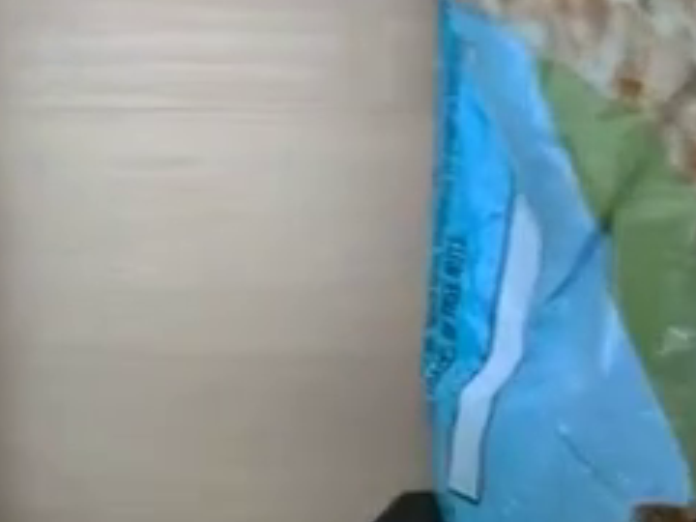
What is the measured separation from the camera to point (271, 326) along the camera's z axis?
10.6cm

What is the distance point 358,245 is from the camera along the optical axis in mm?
104

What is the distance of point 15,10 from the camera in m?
0.11

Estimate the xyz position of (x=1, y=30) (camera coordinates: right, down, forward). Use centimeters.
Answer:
(-3.7, -2.4, 10.7)

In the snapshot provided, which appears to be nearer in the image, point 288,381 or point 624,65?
point 624,65

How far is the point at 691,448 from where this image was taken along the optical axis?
0.243 feet

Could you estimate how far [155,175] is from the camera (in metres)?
0.11

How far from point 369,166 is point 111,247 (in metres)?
0.03

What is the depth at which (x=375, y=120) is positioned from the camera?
0.10 meters

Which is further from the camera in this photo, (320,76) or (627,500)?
(320,76)

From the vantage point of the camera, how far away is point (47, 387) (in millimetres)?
110

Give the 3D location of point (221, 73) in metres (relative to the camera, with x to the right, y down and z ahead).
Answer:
(-0.013, -0.020, 0.104)

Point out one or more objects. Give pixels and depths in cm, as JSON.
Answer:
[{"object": "light-blue granola bar", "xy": [564, 259], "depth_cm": 7.4}]

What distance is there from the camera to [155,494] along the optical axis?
0.11m

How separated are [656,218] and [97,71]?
6.3cm

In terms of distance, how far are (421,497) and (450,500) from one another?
0.02 meters

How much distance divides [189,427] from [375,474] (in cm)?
2.2

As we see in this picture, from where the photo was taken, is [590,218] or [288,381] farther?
[288,381]
